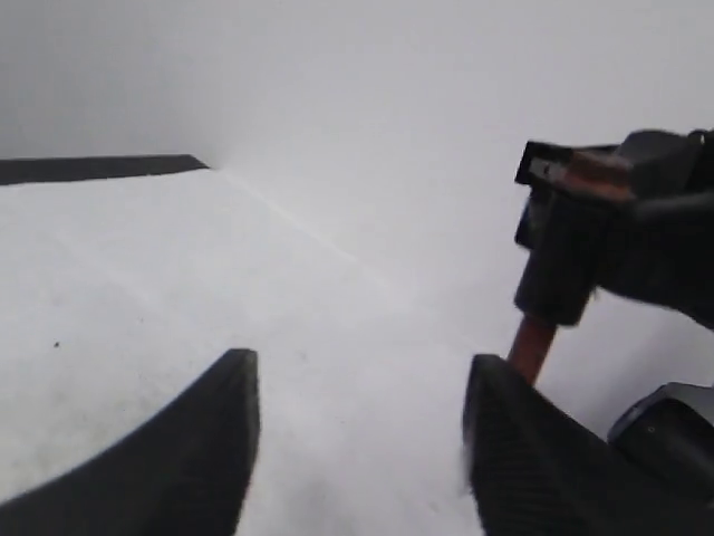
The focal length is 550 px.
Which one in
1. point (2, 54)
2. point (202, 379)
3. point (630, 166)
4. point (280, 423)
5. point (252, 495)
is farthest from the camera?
point (2, 54)

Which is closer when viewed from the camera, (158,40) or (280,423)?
(280,423)

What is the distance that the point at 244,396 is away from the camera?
104mm

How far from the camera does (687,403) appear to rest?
0.409 m

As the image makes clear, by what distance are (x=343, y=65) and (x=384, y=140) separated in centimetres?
11.1

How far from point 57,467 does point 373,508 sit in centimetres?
22.0

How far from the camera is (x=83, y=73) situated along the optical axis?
2.956ft

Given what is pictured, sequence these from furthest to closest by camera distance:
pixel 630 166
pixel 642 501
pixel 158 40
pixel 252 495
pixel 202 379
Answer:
pixel 158 40
pixel 252 495
pixel 630 166
pixel 202 379
pixel 642 501

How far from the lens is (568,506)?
68mm

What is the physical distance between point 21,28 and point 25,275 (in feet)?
2.217

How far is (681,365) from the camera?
686mm

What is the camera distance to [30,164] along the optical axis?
598 millimetres

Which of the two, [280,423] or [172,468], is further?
[280,423]

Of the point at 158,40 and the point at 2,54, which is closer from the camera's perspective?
the point at 158,40

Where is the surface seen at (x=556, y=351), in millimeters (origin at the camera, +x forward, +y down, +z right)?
(742, 143, 266)

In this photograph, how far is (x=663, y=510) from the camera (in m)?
0.064

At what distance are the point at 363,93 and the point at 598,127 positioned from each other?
0.957ft

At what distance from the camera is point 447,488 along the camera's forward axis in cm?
47.9

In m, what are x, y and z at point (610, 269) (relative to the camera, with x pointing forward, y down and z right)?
(0.137, 0.006, 0.063)

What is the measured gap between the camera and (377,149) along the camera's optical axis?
29.35 inches

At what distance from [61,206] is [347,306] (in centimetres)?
32.8

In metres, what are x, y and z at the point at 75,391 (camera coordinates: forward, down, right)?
(0.374, 0.099, -0.190)

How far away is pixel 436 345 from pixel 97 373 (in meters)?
0.423
